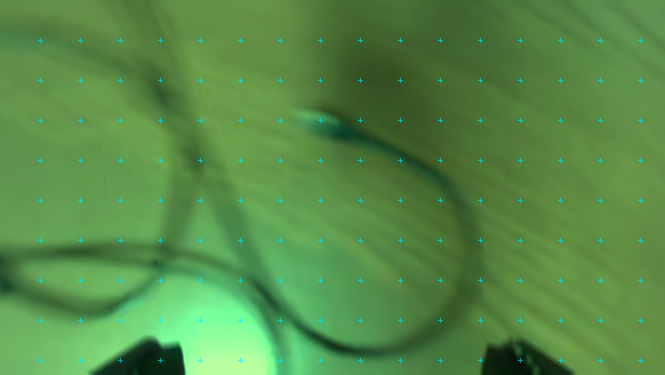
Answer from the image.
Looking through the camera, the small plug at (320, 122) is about 280 millimetres away.
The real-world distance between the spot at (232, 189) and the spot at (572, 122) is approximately 220 millimetres.
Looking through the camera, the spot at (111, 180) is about 276 millimetres away.
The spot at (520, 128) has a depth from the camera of 282 millimetres.
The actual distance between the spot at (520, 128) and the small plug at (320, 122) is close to 127 millimetres.
